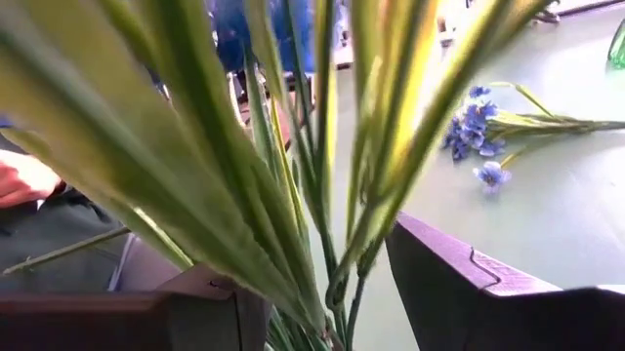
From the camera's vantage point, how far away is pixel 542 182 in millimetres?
326

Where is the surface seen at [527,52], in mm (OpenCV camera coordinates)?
(391, -216, 563)

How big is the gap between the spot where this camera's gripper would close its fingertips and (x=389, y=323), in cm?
19.7

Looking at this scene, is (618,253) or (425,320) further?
(618,253)

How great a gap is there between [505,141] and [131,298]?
451 millimetres

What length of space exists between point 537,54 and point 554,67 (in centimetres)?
7.2

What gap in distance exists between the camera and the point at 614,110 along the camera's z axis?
1.225ft

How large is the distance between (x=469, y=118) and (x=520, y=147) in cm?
6.9

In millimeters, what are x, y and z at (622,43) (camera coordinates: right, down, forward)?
(435, -179, 438)

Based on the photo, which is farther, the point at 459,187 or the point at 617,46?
the point at 617,46

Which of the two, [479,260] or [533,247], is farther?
[533,247]

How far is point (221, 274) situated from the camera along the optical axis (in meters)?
0.06

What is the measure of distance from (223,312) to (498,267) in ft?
0.19

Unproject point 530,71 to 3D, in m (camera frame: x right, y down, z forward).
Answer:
(0.358, -0.163, 0.508)

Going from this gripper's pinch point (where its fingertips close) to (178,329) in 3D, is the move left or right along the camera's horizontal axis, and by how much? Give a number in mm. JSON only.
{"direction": "left", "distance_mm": 26}

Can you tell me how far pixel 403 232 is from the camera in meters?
0.09

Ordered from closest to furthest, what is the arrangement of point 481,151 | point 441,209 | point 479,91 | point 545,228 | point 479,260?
point 479,260 → point 545,228 → point 441,209 → point 481,151 → point 479,91

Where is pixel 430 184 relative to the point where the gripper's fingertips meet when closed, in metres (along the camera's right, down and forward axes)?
(0.133, -0.003, 0.271)

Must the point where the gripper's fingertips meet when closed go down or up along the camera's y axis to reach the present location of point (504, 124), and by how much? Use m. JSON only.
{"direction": "up", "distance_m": 0.079}

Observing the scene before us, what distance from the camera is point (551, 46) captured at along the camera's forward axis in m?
0.55

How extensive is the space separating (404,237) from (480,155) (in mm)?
355

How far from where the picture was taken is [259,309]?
0.07 m

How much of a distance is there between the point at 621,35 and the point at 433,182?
13.84 inches

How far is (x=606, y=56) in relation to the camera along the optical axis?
46.8 centimetres

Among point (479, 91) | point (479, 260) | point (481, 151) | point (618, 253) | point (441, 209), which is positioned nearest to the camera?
point (479, 260)

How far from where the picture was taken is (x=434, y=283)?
0.07 metres

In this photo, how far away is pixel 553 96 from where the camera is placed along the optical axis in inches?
17.17
